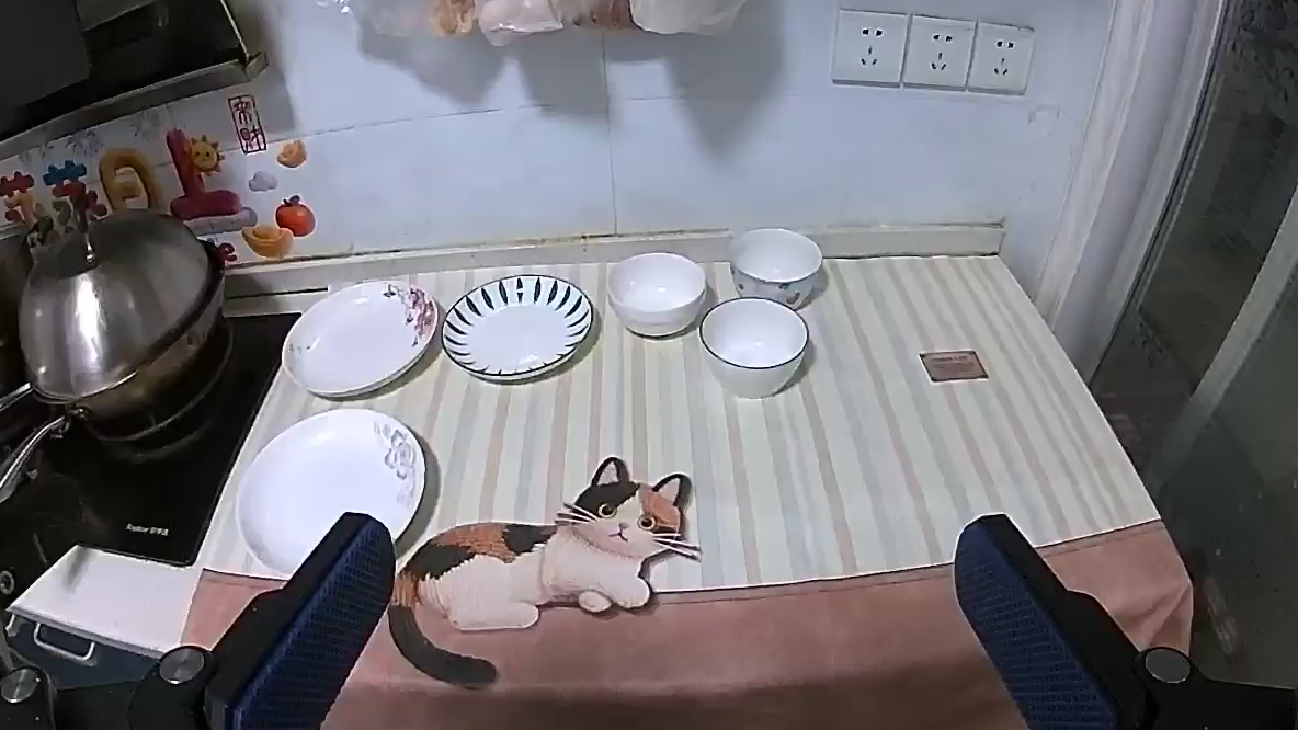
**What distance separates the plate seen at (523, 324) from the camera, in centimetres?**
78.8

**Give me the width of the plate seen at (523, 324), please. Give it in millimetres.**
176

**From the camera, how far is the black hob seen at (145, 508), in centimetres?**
54.8

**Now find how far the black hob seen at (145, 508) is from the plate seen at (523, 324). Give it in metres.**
0.506

